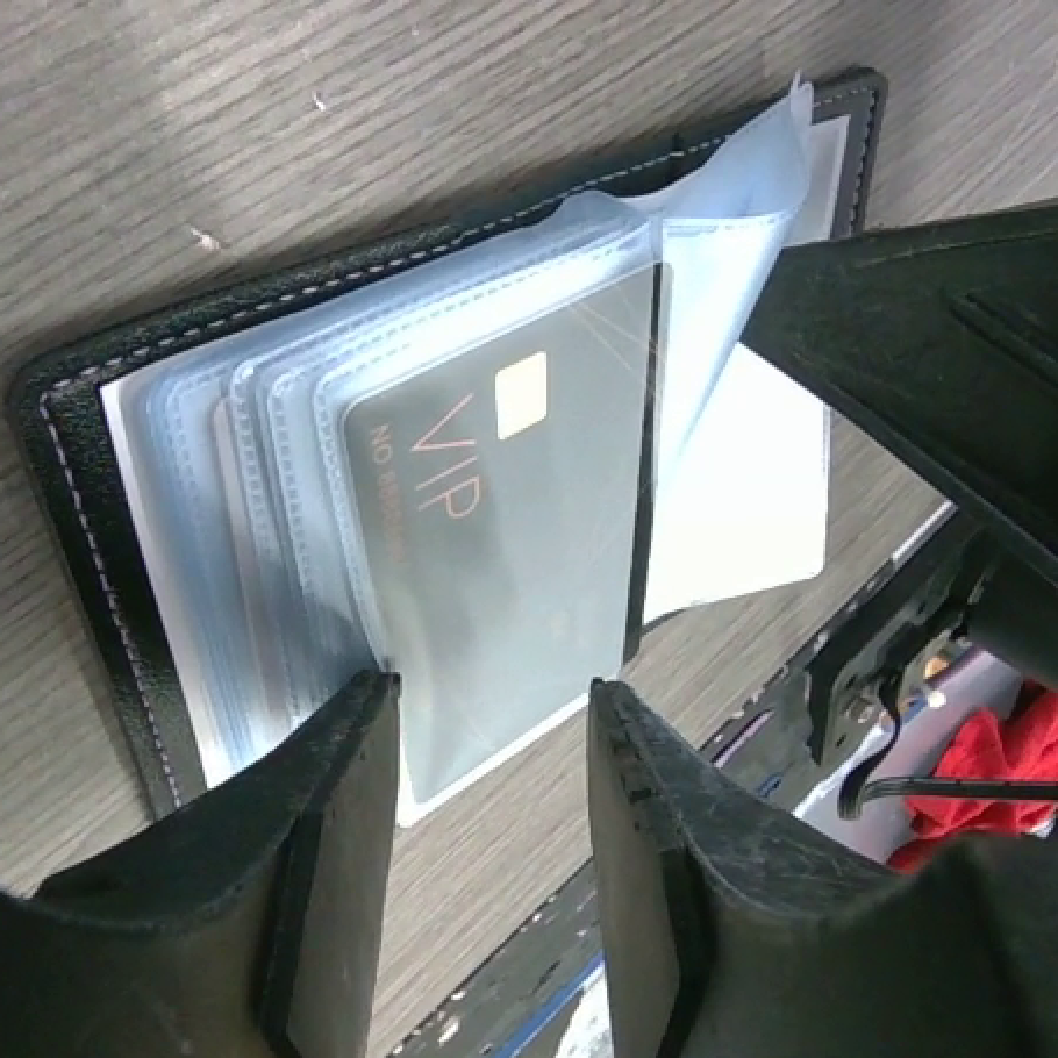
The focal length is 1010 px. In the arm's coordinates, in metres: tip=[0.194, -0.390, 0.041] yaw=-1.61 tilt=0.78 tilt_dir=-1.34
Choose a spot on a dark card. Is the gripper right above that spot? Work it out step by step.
Dark card: pixel (494, 447)
Spot straight below the gripper: (448, 655)
Error right in the picture ≈ 0.009 m
Error up in the picture ≈ 0.033 m
Picture right, in the arm's axes = (cos(yaw), sin(yaw)) = (cos(-1.61), sin(-1.61)) = (-0.039, -0.999)
Picture up, in the arm's axes = (-sin(yaw), cos(yaw)) = (0.999, -0.039)
Move = error right × picture right + error up × picture up = 0.009 × (-0.039, -0.999) + 0.033 × (0.999, -0.039) = (0.033, -0.010) m
Goal = tip + move = (0.194, -0.390) + (0.033, -0.010) = (0.227, -0.400) m
Length of the move = √(0.033² + (-0.010)²) = 0.034 m
Lined up (within 0.02 m)? 0.034 ≥ 0.02, so no
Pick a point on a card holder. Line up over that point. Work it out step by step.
Card holder: pixel (56, 389)
Spot straight below the gripper: (448, 655)
Error right in the picture ≈ -0.041 m
Error up in the picture ≈ 0.058 m
Picture right, in the arm's axes = (cos(yaw), sin(yaw)) = (cos(-1.61), sin(-1.61)) = (-0.039, -0.999)
Picture up, in the arm's axes = (-sin(yaw), cos(yaw)) = (0.999, -0.039)
Move = error right × picture right + error up × picture up = -0.041 × (-0.039, -0.999) + 0.058 × (0.999, -0.039) = (0.060, 0.039) m
Goal = tip + move = (0.194, -0.390) + (0.060, 0.039) = (0.254, -0.351) m
Length of the move = √(0.060² + 0.039²) = 0.072 m
Lined up before moving (within 0.02 m)? 0.072 ≥ 0.02, so no
